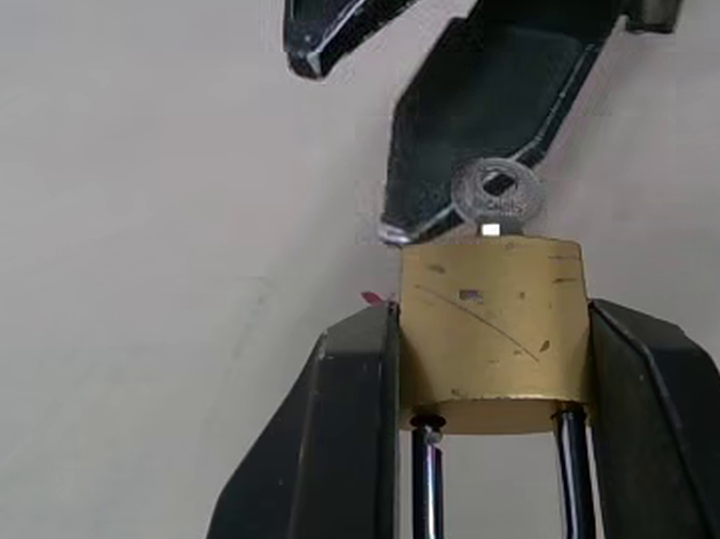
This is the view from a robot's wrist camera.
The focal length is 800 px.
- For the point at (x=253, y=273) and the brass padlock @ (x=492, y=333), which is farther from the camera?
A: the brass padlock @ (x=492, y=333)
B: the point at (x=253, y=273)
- B: the point at (x=253, y=273)
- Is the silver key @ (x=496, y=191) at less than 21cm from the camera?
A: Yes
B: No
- A: Yes
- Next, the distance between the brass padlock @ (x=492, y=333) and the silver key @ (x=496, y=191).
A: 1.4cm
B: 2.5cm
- B: 2.5cm
